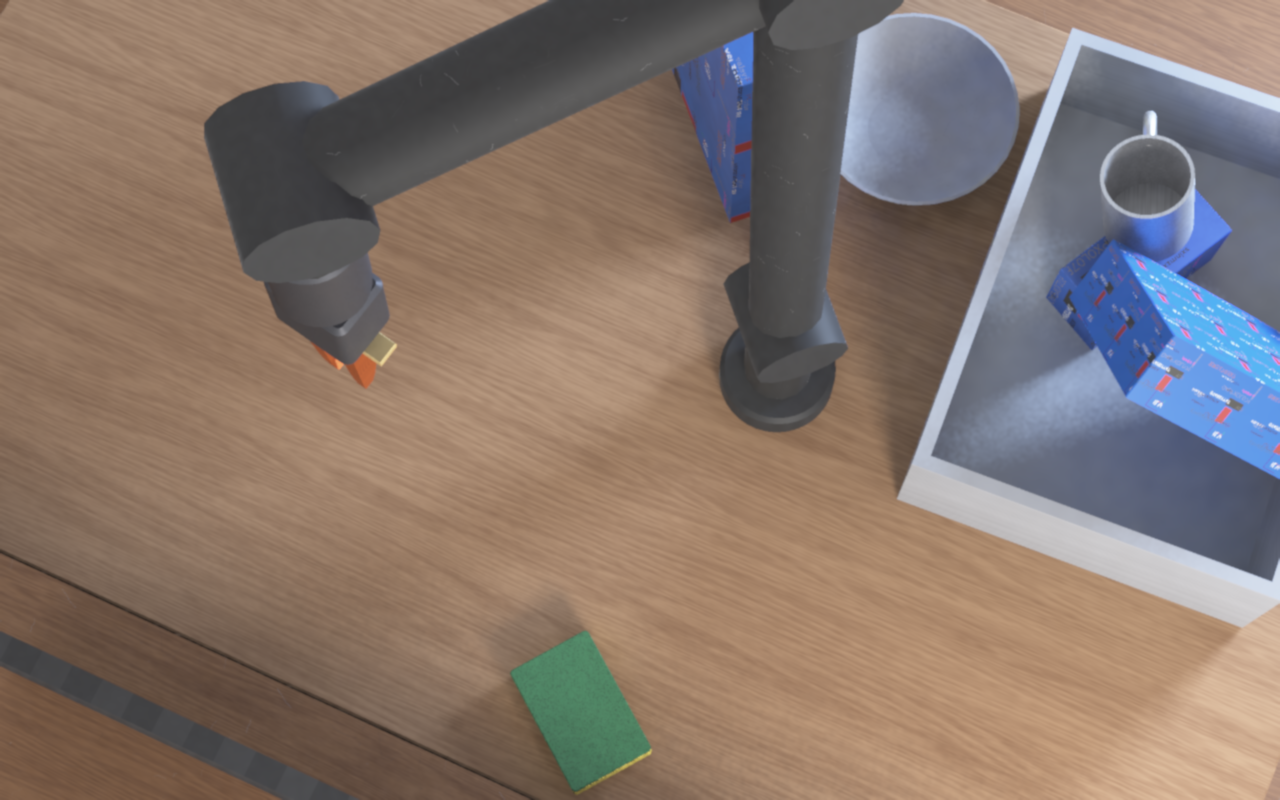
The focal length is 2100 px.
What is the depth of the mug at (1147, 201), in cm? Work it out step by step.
True size ≈ 11.6 cm
Endpoints: (1147, 112), (1147, 257)
Apparent size = 257 - 112 = 145 px
Depth = focal length × true size / apparent size = 2100 × 11.6 / 145 = 168.0 cm
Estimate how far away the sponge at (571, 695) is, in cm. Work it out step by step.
True size ≈ 11.2 cm
Endpoints: (547, 650), (614, 773)
Apparent size = √((614 - 547)² + (773 - 650)²) = 140 px
Depth = focal length × true size / apparent size = 2100 × 11.2 / 140 = 168.0 cm
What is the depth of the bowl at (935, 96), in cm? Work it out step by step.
True size ≈ 16.7 cm
Endpoints: (922, 204), (946, 18)
Apparent size = √((946 - 922)² + (204 - 18)²) = 188 px
Depth = focal length × true size / apparent size = 2100 × 16.7 / 188 = 186.5 cm
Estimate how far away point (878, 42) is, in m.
1.84
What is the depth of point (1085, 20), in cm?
281.8
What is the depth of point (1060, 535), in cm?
167.0
